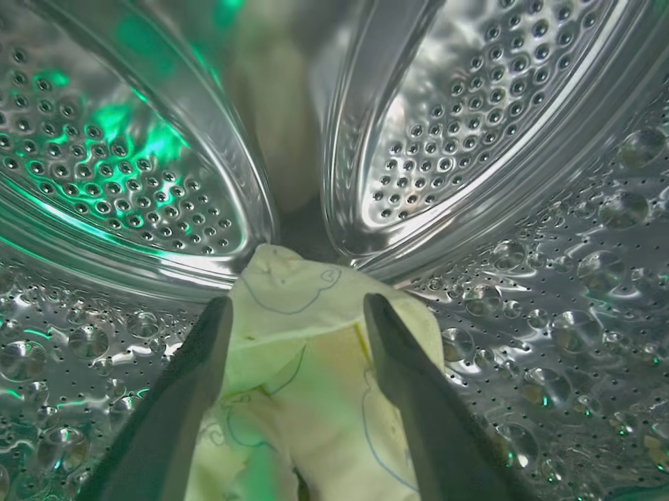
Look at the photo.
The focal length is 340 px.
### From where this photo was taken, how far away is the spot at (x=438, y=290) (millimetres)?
265 millimetres.

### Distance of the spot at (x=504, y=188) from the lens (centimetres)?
25.3 centimetres.

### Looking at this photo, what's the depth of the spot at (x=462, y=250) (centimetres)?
26.8 centimetres.

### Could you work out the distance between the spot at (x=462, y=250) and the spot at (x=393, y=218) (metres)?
0.056 metres.

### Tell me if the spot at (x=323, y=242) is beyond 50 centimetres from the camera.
No.

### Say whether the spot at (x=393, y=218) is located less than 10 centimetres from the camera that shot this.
No.

